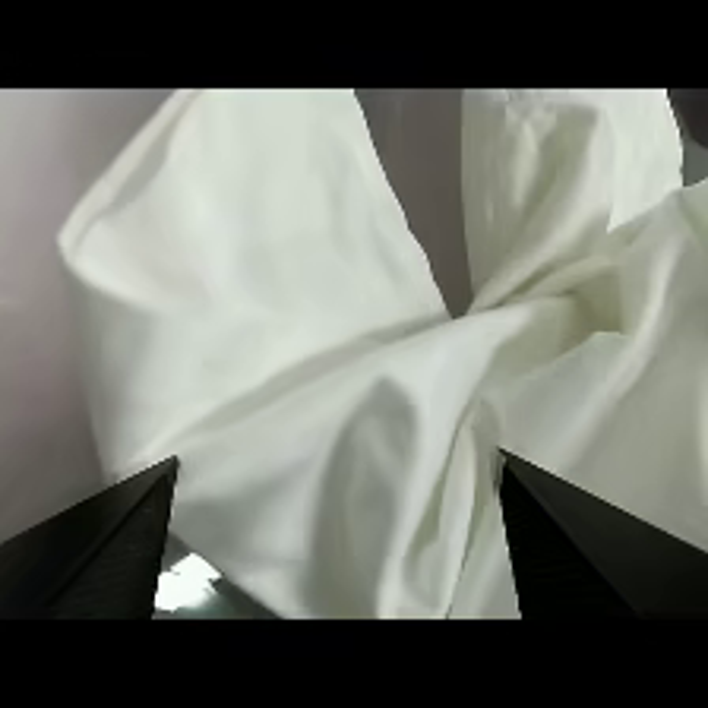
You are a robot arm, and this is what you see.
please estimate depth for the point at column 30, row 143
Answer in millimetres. The point at column 30, row 143 sits about 147 mm away.
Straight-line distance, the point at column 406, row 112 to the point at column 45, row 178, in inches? Around 4 in, point to point.
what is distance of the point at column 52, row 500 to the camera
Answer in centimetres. Maybe 17 cm.
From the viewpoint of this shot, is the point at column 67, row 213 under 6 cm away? No.
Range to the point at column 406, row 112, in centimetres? Looks like 22 cm.
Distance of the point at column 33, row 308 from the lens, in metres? About 0.16 m.
